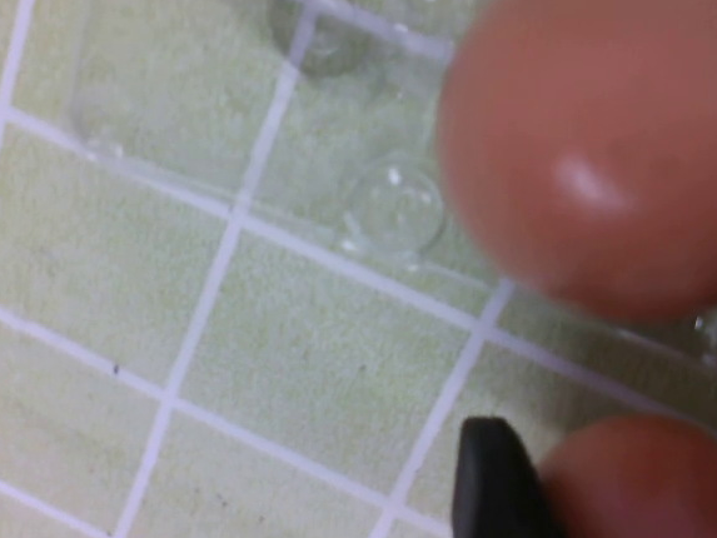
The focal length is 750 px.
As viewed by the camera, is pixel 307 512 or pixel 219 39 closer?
pixel 219 39

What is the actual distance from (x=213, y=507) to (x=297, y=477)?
0.78 inches

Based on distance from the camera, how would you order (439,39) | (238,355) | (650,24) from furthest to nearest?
1. (238,355)
2. (439,39)
3. (650,24)

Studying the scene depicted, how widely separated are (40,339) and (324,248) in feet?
0.200

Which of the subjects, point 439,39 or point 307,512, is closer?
point 439,39

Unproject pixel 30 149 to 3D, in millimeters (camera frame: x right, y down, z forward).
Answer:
(-59, -22, 135)

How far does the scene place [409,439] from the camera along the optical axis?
0.459 feet

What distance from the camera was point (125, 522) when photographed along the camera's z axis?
15.7 centimetres

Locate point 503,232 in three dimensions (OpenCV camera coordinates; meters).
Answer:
(0.014, -0.004, 0.074)

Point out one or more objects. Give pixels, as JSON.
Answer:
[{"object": "clear egg tray", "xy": [199, 95]}]

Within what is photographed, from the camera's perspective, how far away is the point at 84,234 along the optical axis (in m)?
0.138

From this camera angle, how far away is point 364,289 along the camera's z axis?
0.132m

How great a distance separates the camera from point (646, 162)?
0.063 metres

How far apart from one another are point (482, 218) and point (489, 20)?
19 millimetres

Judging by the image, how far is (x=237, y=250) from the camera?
134mm

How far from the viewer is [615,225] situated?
2.61 inches

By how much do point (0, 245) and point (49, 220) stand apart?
0.040 feet

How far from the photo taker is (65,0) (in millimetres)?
126
